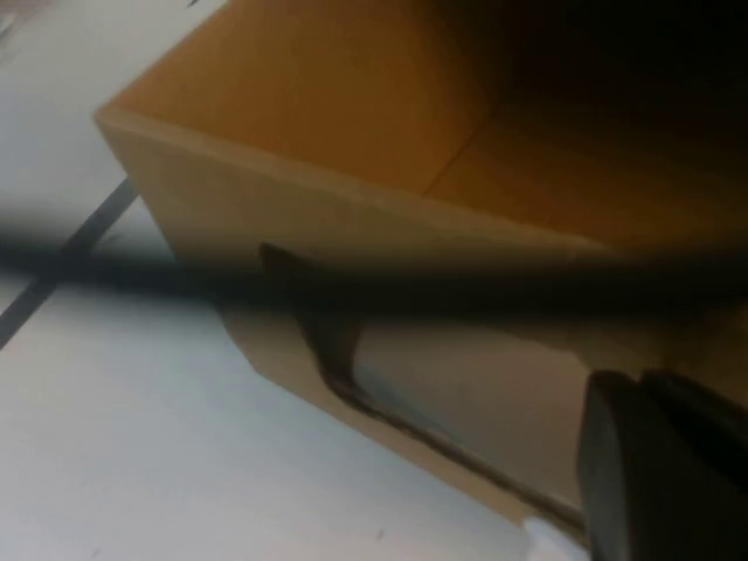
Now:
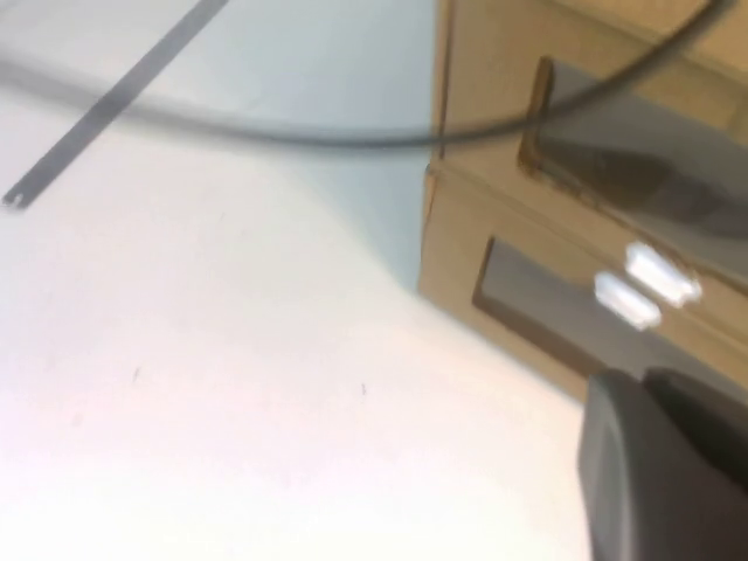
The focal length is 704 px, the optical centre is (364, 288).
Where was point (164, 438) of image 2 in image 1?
out of view
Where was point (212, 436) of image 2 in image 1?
out of view
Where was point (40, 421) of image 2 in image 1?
out of view
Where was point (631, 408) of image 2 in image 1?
on the gripper
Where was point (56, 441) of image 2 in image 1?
out of view
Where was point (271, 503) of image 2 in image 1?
out of view
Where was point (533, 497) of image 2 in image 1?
out of view
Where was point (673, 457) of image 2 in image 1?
on the gripper
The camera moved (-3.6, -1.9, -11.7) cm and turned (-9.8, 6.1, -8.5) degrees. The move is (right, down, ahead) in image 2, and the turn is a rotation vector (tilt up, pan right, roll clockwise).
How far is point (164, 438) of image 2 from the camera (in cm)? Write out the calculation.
Match in image 1: out of view, so can't triangulate
Depth by eye ~ 48.4 cm
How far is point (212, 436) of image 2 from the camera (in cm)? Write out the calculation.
Match in image 1: out of view, so can't triangulate
Depth by eye ~ 48.4 cm
